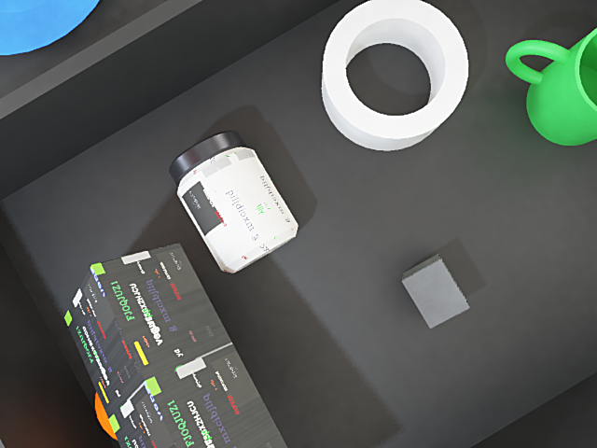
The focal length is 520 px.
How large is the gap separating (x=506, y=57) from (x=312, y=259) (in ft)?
0.726

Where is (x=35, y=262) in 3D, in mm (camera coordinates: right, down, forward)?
(-223, 33, 445)

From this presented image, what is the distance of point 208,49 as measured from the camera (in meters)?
0.402

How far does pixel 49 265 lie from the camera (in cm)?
44.5

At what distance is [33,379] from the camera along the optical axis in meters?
0.385

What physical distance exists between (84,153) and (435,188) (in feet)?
0.984

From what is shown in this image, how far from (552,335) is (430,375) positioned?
0.106 metres

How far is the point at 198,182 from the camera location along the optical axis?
37.9 cm

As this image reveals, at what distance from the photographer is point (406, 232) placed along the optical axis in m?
0.440

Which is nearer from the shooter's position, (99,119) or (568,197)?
(99,119)

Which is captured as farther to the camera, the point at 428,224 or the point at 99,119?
the point at 428,224

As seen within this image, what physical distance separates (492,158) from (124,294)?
31.1 centimetres

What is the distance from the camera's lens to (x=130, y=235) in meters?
0.445

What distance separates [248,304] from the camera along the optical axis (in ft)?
1.443

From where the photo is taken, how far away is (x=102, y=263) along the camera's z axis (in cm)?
32.3

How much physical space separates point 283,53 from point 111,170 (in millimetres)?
178

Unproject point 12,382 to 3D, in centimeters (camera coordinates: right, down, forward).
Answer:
(-19.7, 10.9, 36.2)

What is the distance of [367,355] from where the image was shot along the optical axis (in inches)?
17.15

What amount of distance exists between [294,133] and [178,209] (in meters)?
0.117

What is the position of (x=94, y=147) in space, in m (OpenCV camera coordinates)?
(-0.175, -0.065, 0.449)

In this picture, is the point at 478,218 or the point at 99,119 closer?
the point at 99,119
